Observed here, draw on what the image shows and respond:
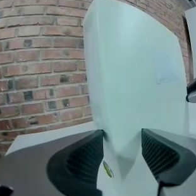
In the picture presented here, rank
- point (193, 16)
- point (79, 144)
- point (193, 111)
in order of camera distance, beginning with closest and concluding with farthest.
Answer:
1. point (79, 144)
2. point (193, 111)
3. point (193, 16)

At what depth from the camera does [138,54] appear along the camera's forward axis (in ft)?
0.316

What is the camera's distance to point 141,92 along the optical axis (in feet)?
0.332

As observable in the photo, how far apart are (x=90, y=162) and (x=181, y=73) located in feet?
0.638

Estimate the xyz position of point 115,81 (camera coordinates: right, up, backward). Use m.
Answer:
(0.017, 0.016, -0.095)

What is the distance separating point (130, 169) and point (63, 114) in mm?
432

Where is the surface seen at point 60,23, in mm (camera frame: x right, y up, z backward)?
(-208, 357, -398)

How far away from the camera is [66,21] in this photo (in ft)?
1.320

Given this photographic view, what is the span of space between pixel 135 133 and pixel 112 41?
0.108 m

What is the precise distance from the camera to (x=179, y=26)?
28.26 inches

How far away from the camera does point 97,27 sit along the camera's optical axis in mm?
88

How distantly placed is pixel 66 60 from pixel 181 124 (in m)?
0.494

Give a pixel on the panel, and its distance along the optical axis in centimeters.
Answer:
(133, 66), 9.6 centimeters

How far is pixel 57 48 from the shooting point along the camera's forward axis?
42.2 centimetres

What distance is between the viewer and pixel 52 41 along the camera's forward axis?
1.336 feet

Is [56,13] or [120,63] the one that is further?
[56,13]

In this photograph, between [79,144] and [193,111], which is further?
[193,111]

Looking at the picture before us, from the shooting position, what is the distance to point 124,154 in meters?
0.103
